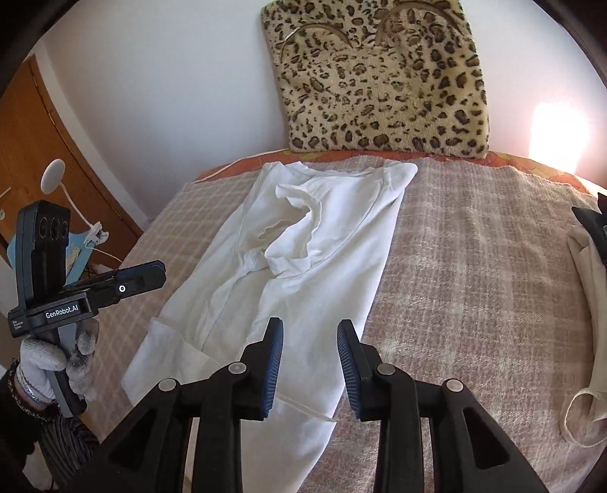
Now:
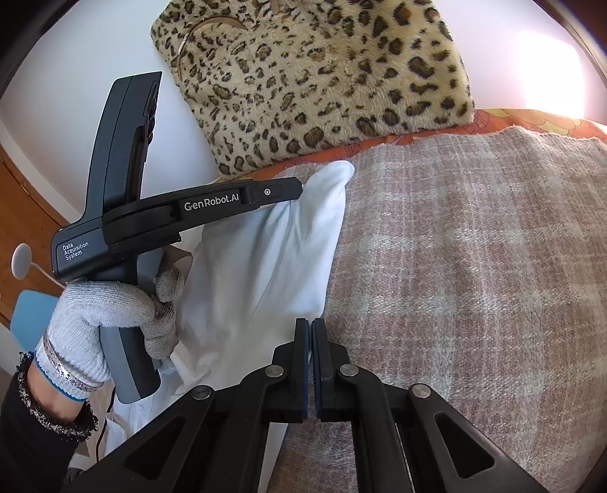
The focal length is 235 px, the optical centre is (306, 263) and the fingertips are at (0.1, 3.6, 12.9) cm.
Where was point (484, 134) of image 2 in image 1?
[490, 166]
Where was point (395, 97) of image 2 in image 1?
[441, 131]
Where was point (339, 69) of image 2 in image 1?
[410, 101]
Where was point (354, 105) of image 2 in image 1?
[413, 128]
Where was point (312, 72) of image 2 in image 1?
[390, 96]
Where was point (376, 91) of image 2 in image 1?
[430, 123]
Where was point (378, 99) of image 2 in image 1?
[430, 129]
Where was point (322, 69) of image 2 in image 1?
[398, 97]
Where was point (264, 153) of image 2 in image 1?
[339, 140]
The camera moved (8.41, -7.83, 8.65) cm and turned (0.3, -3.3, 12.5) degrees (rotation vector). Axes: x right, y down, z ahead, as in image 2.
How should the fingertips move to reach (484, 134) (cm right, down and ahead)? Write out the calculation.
Match in image 1: (490, 166)
Lens distortion: too large to triangulate
Depth: about 13.8 cm
Right of the camera: about 15.8 cm
Down from the camera: about -11.5 cm
From the fingertips = (right, down, depth) - fingertips = (15.8, -11.5, 13.8) - (0.1, 3.6, 12.9) = (15.7, -15.1, 0.9) cm
Would the fingertips close on that exact spot? no
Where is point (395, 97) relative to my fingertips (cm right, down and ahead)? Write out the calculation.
Match in image 1: (441, 131)
Lens distortion: too large to triangulate
Depth: about 16.8 cm
Right of the camera: about 8.4 cm
Down from the camera: about -15.7 cm
From the fingertips = (right, down, depth) - fingertips = (8.4, -15.7, 16.8) - (0.1, 3.6, 12.9) = (8.3, -19.3, 3.9) cm
Would the fingertips close on that exact spot? no
